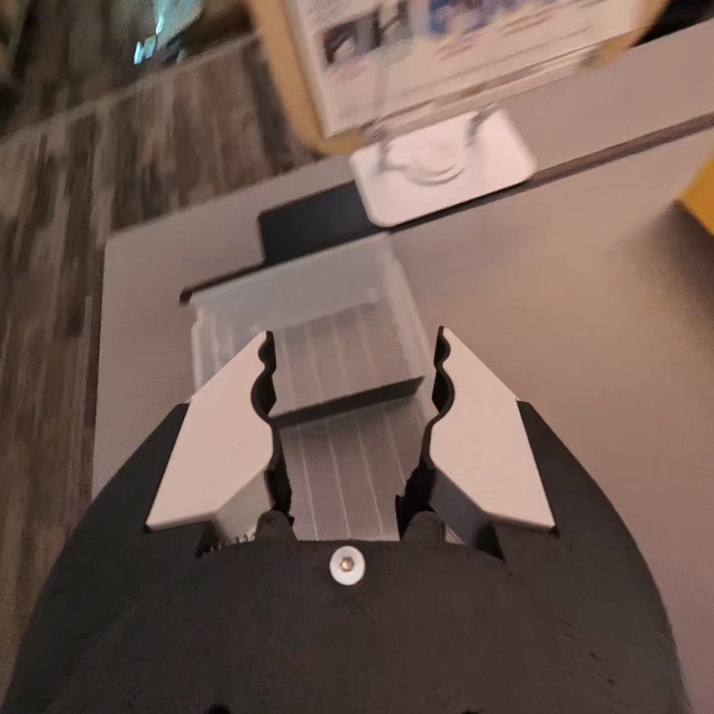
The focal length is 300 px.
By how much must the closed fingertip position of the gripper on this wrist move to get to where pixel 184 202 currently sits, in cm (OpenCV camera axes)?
(-90.7, -79.9, 142.5)

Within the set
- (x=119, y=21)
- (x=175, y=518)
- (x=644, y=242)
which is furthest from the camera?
(x=119, y=21)

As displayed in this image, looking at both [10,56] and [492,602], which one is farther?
[10,56]

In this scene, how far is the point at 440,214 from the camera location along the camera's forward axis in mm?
411

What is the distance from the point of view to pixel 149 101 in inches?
76.07

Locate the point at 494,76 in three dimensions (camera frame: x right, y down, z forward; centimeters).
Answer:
(12.4, -25.2, 26.9)

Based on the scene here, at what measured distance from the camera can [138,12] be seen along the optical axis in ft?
7.69

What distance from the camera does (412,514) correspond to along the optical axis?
0.31 m

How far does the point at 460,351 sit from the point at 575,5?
1.142 feet

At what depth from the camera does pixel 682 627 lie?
0.25m

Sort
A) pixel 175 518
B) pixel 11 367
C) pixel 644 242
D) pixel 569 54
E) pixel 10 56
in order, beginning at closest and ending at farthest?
pixel 175 518, pixel 569 54, pixel 644 242, pixel 11 367, pixel 10 56

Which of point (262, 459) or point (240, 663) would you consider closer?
point (240, 663)

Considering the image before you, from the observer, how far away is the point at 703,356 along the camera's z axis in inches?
11.94

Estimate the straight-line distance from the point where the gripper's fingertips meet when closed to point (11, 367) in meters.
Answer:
2.13

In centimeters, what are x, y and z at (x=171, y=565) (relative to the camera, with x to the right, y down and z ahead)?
(-3.3, 3.7, 5.4)

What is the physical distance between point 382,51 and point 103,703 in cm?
37.2

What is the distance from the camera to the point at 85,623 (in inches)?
1.86

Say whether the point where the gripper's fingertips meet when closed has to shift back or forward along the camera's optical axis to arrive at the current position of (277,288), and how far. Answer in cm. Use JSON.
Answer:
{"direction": "forward", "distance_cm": 17.4}

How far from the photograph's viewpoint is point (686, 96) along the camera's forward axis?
0.40m

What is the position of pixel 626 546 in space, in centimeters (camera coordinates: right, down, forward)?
(5.0, 3.5, 5.6)

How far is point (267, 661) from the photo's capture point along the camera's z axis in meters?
0.04

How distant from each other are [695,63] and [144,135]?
245.0cm

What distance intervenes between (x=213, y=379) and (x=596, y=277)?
0.42 metres

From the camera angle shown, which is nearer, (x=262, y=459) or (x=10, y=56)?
(x=262, y=459)

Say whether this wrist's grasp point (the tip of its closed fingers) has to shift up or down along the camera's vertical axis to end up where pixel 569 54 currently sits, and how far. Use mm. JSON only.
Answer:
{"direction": "up", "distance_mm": 253}

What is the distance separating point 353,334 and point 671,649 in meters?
0.35

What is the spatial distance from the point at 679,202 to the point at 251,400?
52.9 cm
